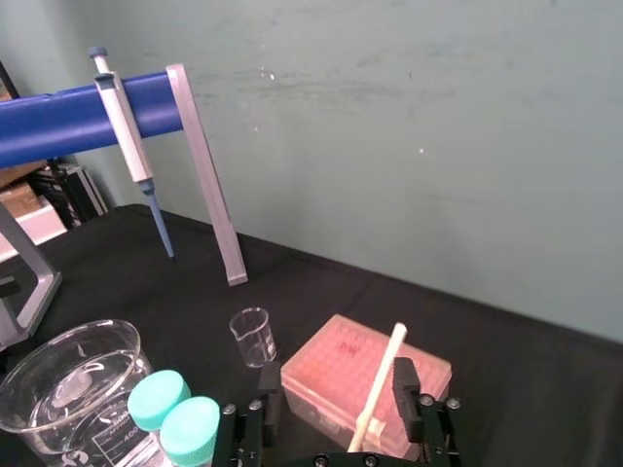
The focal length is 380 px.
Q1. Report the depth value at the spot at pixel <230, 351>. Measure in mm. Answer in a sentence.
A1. I'd say 420 mm.

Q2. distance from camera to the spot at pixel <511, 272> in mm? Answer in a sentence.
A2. I'd estimate 691 mm.

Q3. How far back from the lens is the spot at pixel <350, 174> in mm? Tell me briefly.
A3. Roughly 796 mm from the viewpoint.

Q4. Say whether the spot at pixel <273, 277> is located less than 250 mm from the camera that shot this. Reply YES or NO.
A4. NO.

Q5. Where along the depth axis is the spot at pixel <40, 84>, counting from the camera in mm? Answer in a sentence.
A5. It's roughly 1473 mm from the lens.

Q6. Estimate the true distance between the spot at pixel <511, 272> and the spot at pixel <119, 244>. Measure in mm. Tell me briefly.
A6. Straight line: 708 mm.

